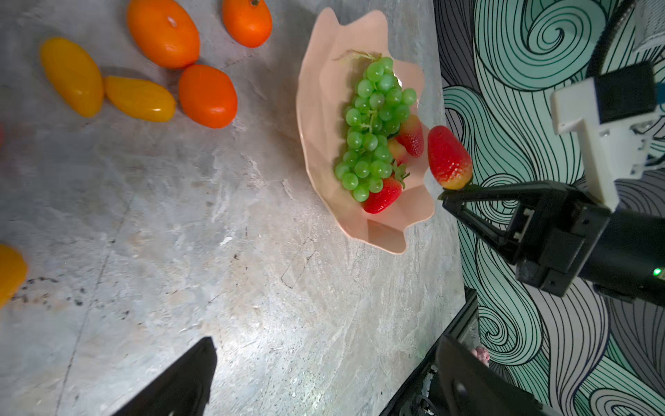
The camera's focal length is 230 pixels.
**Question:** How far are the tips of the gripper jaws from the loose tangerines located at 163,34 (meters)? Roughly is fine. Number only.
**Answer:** 0.21

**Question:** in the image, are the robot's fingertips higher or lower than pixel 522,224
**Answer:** lower

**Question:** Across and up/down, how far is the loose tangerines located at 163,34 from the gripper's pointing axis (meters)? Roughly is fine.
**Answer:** left: 0.11; up: 0.12

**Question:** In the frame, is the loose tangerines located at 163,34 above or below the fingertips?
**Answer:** above

